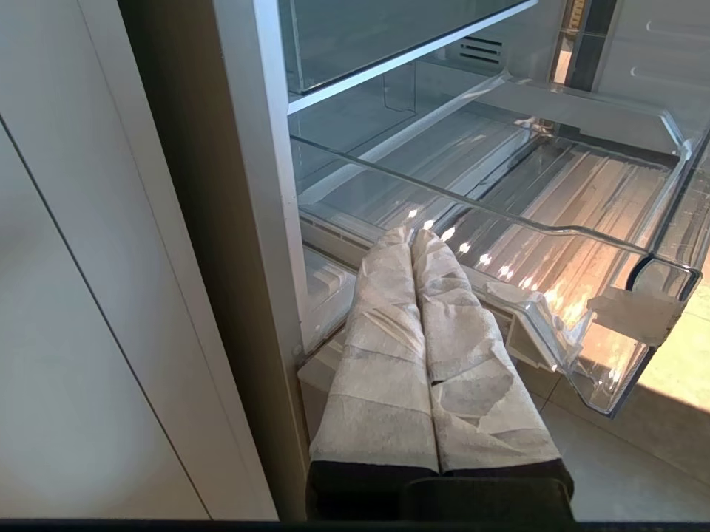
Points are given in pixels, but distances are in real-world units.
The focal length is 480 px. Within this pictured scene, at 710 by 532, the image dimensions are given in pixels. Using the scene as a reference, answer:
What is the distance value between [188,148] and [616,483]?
1268mm

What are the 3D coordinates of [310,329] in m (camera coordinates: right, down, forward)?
(-0.040, 0.057, 0.437)

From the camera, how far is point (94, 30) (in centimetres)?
21.7

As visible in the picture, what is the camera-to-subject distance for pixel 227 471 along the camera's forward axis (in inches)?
18.14

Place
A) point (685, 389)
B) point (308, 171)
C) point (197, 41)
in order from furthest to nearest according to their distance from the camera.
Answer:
point (685, 389) > point (308, 171) > point (197, 41)

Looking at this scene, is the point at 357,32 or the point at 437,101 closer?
the point at 357,32

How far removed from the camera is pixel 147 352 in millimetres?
318

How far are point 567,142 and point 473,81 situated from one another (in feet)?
0.566

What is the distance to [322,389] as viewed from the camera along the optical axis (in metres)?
0.414

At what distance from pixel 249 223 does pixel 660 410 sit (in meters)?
1.392

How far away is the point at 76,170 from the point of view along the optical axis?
235mm

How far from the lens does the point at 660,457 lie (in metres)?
1.190

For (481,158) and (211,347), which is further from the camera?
(481,158)

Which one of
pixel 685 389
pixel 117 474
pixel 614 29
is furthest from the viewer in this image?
pixel 685 389

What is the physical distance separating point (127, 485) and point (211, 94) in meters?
0.282

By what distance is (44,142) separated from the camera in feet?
0.718

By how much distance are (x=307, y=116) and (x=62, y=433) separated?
28.4cm

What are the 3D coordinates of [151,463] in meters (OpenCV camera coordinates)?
(-0.154, 0.149, 0.364)

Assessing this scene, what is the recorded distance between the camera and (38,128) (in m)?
0.215

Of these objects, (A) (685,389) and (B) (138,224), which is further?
(A) (685,389)

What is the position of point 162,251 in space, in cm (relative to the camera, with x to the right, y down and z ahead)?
(-11.8, -0.9, 29.7)

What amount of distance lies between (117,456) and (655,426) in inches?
53.94

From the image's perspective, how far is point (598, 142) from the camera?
0.666 metres
